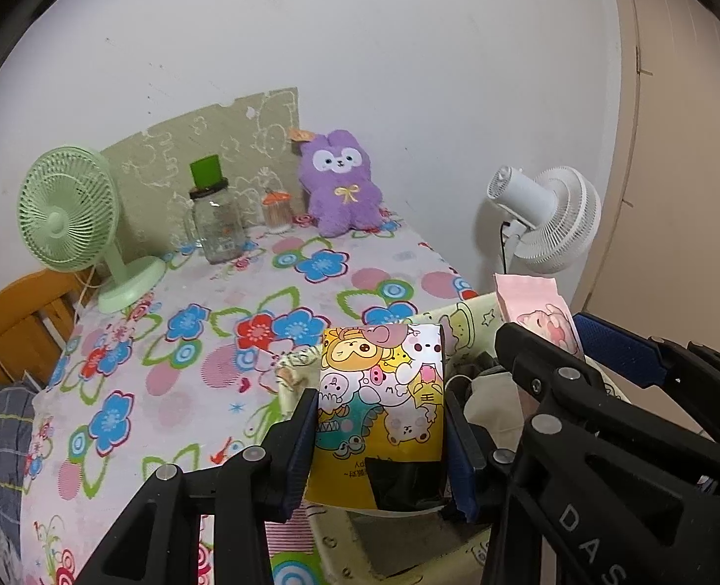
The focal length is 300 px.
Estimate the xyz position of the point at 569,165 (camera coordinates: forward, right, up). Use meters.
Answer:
(0.754, 0.669, 0.434)

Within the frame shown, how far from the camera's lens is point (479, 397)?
173 mm

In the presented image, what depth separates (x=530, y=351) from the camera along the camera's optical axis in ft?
0.305

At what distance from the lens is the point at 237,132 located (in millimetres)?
508

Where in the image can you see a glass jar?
[215, 215]

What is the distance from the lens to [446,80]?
54.8 centimetres

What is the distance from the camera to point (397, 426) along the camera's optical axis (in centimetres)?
9.4

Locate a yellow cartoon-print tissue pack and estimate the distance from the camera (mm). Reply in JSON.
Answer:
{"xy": [380, 408], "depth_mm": 99}

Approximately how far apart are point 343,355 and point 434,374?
35mm

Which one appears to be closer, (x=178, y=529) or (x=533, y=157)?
(x=178, y=529)

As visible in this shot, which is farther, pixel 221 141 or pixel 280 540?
pixel 221 141

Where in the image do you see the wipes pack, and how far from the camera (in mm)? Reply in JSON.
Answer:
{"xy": [536, 304], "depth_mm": 122}

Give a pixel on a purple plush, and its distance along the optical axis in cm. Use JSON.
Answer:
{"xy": [341, 181], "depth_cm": 51.0}

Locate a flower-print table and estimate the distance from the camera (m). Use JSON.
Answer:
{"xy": [200, 344], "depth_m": 0.341}

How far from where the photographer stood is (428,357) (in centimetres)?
11.0

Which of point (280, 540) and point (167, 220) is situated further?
point (167, 220)

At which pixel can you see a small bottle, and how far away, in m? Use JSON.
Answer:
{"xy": [277, 210], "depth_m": 0.545}

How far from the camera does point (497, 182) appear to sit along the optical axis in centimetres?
61.2

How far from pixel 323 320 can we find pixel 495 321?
202mm

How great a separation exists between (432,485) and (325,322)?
0.921 feet

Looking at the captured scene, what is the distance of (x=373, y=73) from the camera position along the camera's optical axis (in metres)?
0.511

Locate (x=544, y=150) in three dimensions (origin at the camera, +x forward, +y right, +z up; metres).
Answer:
(0.708, 0.535, 0.436)

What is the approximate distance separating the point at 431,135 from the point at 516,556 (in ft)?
2.404
